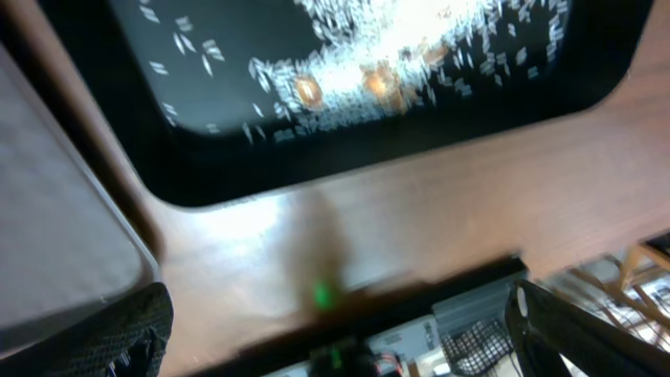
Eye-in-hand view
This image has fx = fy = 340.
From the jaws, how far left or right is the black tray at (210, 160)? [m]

left 0.074m

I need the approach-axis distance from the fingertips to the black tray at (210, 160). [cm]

12.1cm

